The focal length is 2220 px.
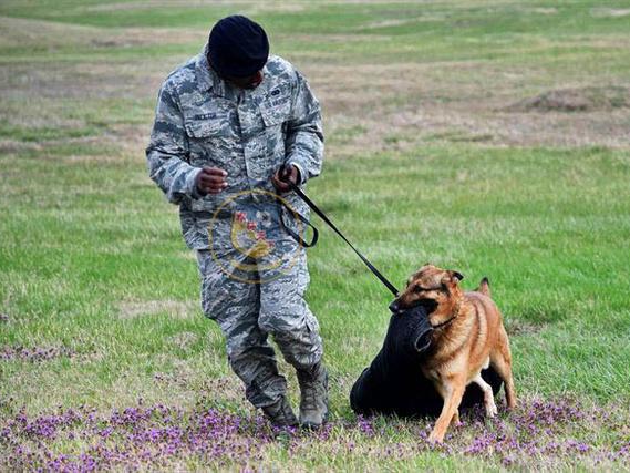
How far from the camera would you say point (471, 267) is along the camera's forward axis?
24022 mm

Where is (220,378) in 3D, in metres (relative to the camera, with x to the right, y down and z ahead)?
(-0.70, 1.06, 16.64)

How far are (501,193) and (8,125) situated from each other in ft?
86.5

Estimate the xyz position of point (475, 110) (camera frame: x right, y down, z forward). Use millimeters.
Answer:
(4702, -3697, 65037)

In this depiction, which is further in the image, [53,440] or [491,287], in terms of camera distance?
[491,287]

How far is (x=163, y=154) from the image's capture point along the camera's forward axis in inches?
513

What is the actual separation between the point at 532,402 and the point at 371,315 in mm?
6029

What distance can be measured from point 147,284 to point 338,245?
4.62 m

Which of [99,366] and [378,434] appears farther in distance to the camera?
[99,366]

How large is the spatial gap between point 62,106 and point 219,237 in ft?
185

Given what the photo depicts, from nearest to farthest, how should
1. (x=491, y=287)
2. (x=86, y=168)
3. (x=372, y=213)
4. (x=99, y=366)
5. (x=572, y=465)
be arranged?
(x=572, y=465)
(x=99, y=366)
(x=491, y=287)
(x=372, y=213)
(x=86, y=168)

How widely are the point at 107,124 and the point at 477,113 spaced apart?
10715 mm

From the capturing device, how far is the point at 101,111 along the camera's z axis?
2595 inches

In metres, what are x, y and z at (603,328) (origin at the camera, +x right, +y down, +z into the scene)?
(2.44, 0.78, 18.74)

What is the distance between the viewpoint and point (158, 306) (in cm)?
2198

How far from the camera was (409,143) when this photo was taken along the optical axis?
4989cm

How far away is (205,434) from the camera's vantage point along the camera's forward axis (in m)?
13.3

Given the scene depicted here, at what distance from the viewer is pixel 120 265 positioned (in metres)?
25.9

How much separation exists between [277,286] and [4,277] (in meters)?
12.1

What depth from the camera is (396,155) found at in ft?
150

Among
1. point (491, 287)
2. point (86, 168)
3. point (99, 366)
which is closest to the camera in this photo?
point (99, 366)

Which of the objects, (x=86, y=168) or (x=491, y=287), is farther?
(x=86, y=168)

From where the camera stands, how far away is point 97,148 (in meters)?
49.7
